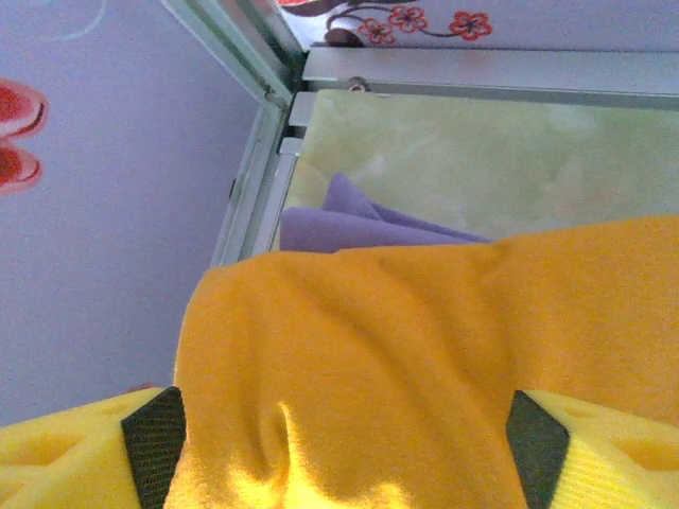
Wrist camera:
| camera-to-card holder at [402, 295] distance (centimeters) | Not in frame |
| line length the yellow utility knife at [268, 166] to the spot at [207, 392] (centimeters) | No yellow utility knife visible |
| the spot at [64, 458] range from camera (centimeters) | 6.5 |
| distance from camera to the spot at [1, 320] (centimeters) | 16.6 |
| distance camera to the orange-yellow t-shirt at [424, 318] (centimeters) | 13.2 |
